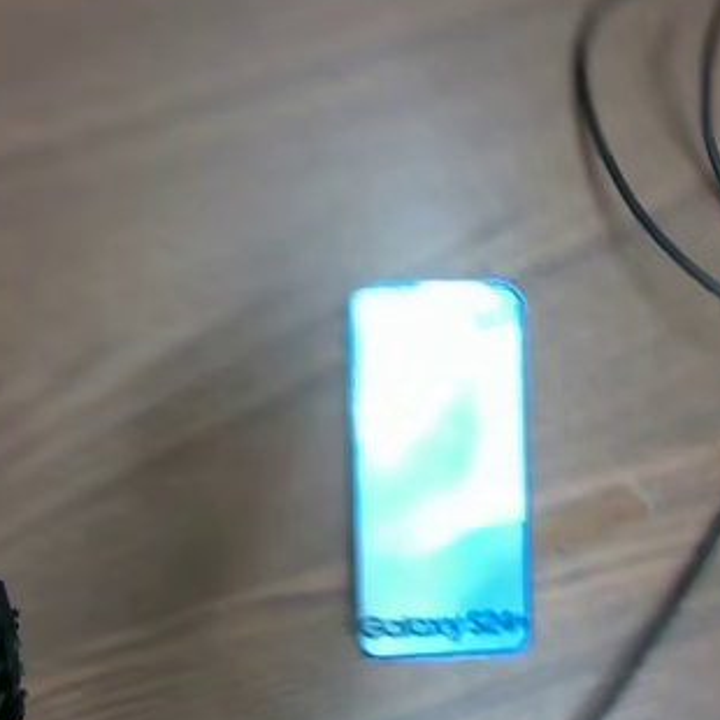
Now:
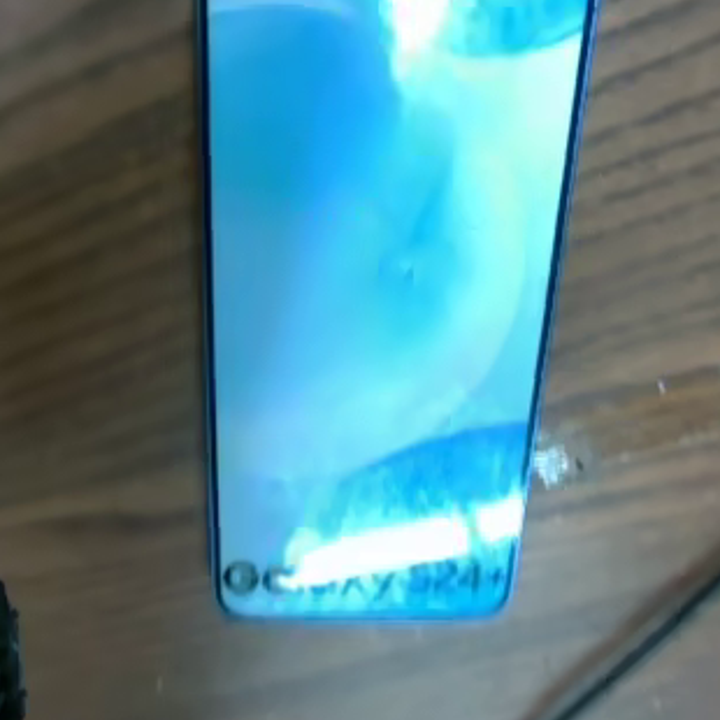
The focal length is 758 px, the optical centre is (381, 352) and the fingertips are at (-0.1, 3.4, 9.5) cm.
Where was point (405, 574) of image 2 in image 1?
[467, 622]
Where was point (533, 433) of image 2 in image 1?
[529, 531]
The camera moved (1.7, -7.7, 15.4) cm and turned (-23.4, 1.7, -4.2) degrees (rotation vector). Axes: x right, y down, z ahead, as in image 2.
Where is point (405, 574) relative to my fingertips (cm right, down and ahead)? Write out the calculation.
In image 1: (467, 622)
Lens distortion: small
With the camera's turn undone = (467, 622) rotated by (23.4, -1.7, 4.2) degrees = (432, 306)
Disparity in y = 306 − 574 = -268 px
Pixels from centre = 306 − 352 = -46 px
Depth = (focal length × move down − pixels from centre × move ahead) ÷ disparity = (758 × (-7.7) − (-46) × 15.4) ÷ (-268) = (-5836.6 − (-708.4)) ÷ (-268) = -5128.2 ÷ (-268) = 19.1 cm
Right of the camera = (x − centre x) × depth ÷ focal length = (405 − 381) × 19.1 ÷ 758 = 0.6 cm
Down from the camera = (y − centre y) × depth ÷ focal length = (574 − 352) × 19.1 ÷ 758 = 5.6 cm
Offset = (right, down, depth) − fingertips = (0.6, 5.6, 19.1) − (-0.1, 3.4, 9.5) = (0.7, 2.2, 9.6) cm
Is that point where the fingertips would close? no
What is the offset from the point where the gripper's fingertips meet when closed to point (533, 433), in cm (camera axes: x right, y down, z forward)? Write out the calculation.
In image 1: (529, 531)
Lens distortion: small
With the camera's turn undone = (529, 531) rotated by (23.4, -1.7, 4.2) degrees = (502, 226)
Disparity in y = 226 − 433 = -207 px
Pixels from centre = 226 − 352 = -126 px
Depth = (focal length × move down − pixels from centre × move ahead) ÷ disparity = (758 × (-7.7) − (-126) × 15.4) ÷ (-207) = (-5836.6 − (-1940.4)) ÷ (-207) = -3896.2 ÷ (-207) = 18.8 cm
Right of the camera = (x − centre x) × depth ÷ focal length = (533 − 381) × 18.8 ÷ 758 = 3.8 cm
Down from the camera = (y − centre y) × depth ÷ focal length = (433 − 352) × 18.8 ÷ 758 = 2.0 cm
Offset = (right, down, depth) − fingertips = (3.8, 2.0, 18.8) − (-0.1, 3.4, 9.5) = (3.9, -1.4, 9.3) cm
Is that point where the fingertips would close? no
